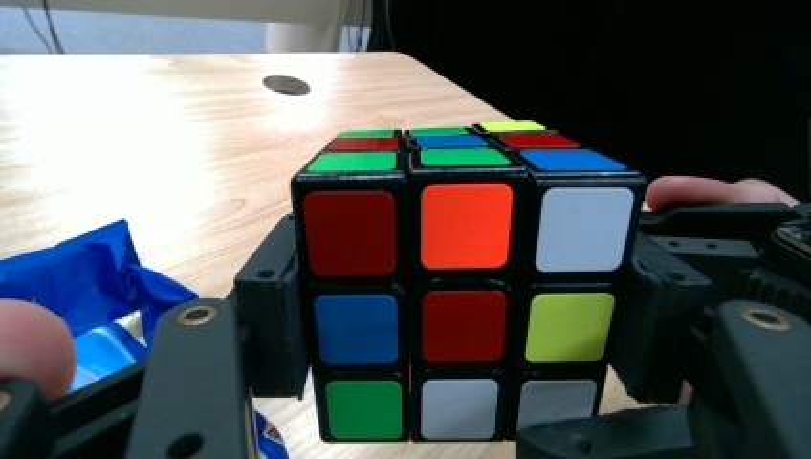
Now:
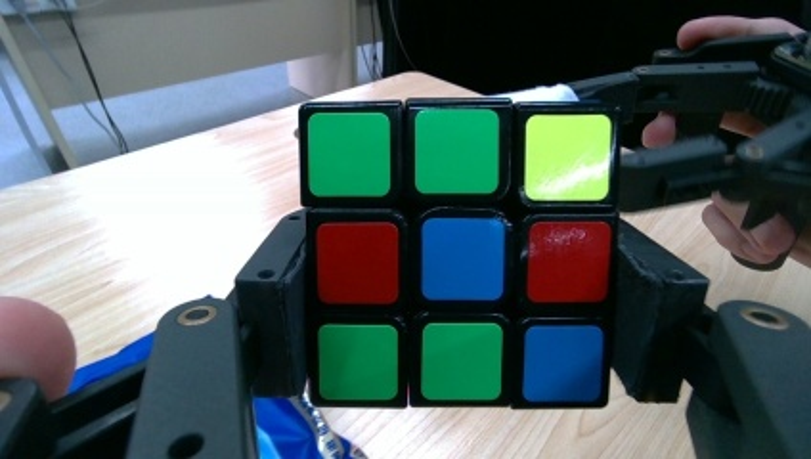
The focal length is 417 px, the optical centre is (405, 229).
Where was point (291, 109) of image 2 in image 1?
[265, 58]
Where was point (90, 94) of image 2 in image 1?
[33, 0]
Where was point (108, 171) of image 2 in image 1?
[28, 68]
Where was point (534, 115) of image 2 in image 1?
moved
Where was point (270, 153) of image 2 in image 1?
[231, 94]
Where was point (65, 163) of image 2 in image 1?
out of view
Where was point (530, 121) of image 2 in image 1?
moved
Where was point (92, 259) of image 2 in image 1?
out of view
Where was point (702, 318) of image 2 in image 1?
on the gripper
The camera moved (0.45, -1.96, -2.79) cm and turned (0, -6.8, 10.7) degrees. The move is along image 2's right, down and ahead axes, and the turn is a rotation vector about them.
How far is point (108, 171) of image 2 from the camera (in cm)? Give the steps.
Match in image 1: (28, 68)
Lens distortion: small
With the camera's turn undone = (28, 68) rotated by (0, 6.8, -10.7) degrees = (89, 145)
Parallax in y = 145 - 171 = -26 px
Pixels from centre = 145 - 229 = -84 px
Depth = (focal length * move down - pixels from centre * move ahead) / parallax = (417 * (-1.96) - (-84) * (-2.79)) / (-26) = (-817.32 - 234.36) / (-26) = -1051.68 / (-26) = 40.4 cm
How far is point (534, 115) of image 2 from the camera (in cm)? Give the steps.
Match in image 1: it moved, so can't triangulate
Depth ~ 7.3 cm
